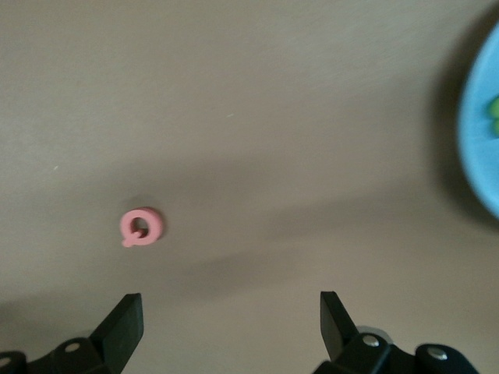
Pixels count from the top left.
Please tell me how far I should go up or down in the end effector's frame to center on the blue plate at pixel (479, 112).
Up: 4.3 inches.
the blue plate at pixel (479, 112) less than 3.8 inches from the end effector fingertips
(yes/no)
No.
